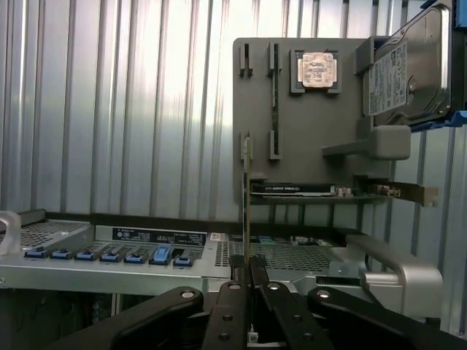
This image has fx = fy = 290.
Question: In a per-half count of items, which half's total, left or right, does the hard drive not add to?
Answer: left

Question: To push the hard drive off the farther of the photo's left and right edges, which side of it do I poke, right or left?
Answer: right

